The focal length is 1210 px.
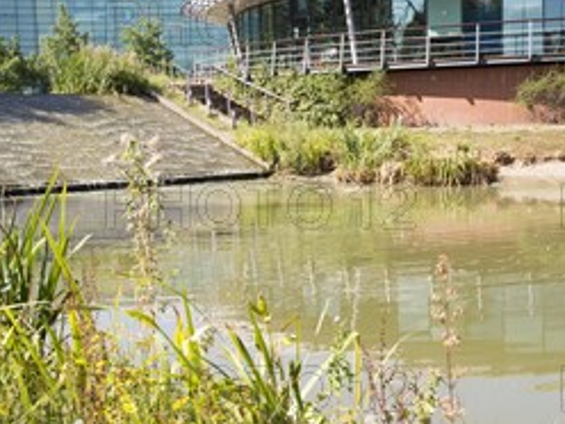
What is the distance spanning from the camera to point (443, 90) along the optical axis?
3008cm

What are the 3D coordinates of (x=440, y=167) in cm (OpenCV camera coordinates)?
(287, -80, 2191)

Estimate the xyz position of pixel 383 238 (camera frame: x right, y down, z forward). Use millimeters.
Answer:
(1202, 311, 14290)

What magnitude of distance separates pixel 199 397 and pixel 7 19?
222 feet

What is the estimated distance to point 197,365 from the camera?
3159 millimetres

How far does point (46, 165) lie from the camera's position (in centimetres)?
2439

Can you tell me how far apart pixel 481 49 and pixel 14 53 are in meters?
19.7

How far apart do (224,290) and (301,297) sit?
2.12ft

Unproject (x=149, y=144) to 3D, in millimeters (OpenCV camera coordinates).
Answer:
(-350, -176, 3212)

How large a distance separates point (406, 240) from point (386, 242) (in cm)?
29

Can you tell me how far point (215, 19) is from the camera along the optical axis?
44.3m

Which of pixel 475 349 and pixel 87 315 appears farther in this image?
pixel 475 349

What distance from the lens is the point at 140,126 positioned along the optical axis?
1133 inches

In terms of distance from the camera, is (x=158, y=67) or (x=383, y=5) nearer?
(x=383, y=5)

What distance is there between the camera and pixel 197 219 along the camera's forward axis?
16810mm

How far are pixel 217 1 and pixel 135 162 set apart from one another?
35.5 m

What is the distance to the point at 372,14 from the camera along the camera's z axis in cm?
3271

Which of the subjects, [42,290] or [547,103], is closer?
[42,290]

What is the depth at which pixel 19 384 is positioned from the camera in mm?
3120

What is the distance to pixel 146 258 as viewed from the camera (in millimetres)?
3164

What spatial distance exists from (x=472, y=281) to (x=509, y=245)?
2682 millimetres

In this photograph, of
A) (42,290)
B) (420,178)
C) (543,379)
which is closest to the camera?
(42,290)

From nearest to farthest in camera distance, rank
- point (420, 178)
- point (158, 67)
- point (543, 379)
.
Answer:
point (543, 379), point (420, 178), point (158, 67)
